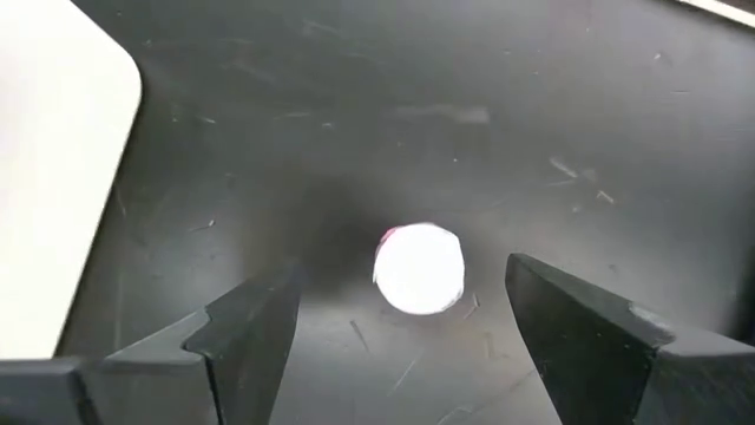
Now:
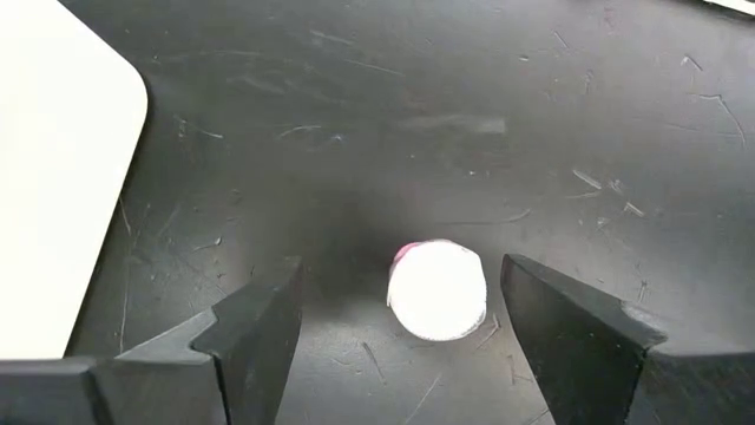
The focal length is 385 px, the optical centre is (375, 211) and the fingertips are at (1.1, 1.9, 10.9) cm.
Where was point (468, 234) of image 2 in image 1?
[452, 219]
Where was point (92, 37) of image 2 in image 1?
[90, 25]
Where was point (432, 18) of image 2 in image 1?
[419, 12]
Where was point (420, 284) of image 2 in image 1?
[404, 263]
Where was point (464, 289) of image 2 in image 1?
[444, 268]
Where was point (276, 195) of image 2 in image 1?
[268, 179]
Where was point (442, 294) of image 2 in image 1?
[424, 271]
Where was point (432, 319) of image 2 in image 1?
[415, 293]
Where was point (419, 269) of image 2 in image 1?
[403, 250]
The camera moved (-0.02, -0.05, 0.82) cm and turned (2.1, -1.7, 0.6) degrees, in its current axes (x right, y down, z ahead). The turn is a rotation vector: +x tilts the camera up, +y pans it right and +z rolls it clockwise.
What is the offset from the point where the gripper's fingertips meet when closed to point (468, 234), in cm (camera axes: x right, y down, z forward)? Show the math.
Match in image 1: (452, 219)
Lens distortion: small
With the camera's turn undone = (452, 219) rotated by (-2.1, 1.7, -0.6) degrees = (464, 232)
Parallax in x = 464 − 468 = -4 px, too small to triangulate
Depth ≈ 16.6 cm
Right of the camera = (x − centre x) × depth ÷ focal length = (468 − 375) × 16.6 ÷ 385 = 4.0 cm
Down from the camera = (y − centre y) × depth ÷ focal length = (234 − 211) × 16.6 ÷ 385 = 1.0 cm
From the fingertips = (right, down, depth) − fingertips = (4.0, 1.0, 16.6) − (1.1, 1.9, 10.9) = (2.9, -0.9, 5.7) cm
If I closed now, would that point be between the fingertips? no
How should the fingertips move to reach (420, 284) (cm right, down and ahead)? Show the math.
Match in image 1: (404, 263)
Lens distortion: small
With the camera's turn undone = (404, 263) rotated by (-2.1, 1.7, -0.6) degrees = (416, 277)
Parallax in y = 277 − 284 = -7 px, too small to triangulate
Depth ≈ 9.6 cm
Right of the camera = (x − centre x) × depth ÷ focal length = (420 − 375) × 9.6 ÷ 385 = 1.1 cm
Down from the camera = (y − centre y) × depth ÷ focal length = (284 − 211) × 9.6 ÷ 385 = 1.8 cm
From the fingertips = (right, down, depth) − fingertips = (1.1, 1.8, 9.6) − (1.1, 1.9, 10.9) = (0.0, -0.1, -1.3) cm
If I closed now, would that point be between the fingertips? yes
